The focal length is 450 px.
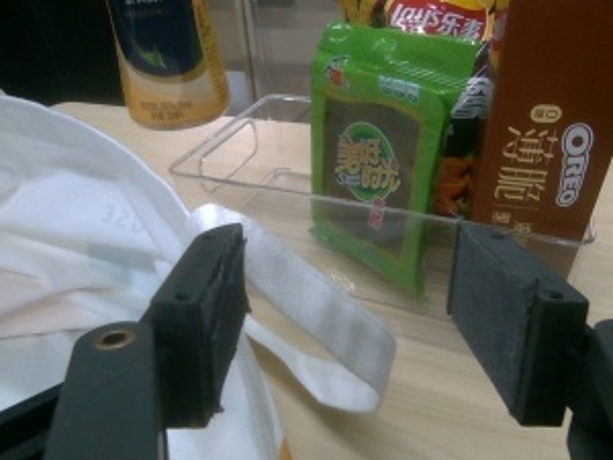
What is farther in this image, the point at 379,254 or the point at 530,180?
the point at 379,254

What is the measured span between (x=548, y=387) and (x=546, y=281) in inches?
0.69

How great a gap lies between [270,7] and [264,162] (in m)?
1.291

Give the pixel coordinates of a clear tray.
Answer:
(285,166)

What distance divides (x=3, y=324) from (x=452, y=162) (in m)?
0.291

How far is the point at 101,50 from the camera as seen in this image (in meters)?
1.314

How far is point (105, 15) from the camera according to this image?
4.089 feet

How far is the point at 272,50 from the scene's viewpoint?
162.9 centimetres

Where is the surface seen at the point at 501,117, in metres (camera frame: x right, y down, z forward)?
(0.086, -0.050, 0.196)

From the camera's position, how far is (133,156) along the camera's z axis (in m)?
0.153

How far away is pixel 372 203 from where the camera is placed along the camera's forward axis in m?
0.281

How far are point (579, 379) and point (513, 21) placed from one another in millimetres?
154

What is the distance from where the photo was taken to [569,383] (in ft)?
0.231

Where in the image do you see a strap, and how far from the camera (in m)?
(315, 319), 0.140 m

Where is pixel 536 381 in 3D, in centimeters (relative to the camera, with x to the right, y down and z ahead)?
(3.8, 2.5, 7.3)

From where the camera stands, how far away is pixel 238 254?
0.096 metres

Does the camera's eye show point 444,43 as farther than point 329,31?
No

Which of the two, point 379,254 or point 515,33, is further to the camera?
point 379,254

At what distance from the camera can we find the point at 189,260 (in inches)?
3.27
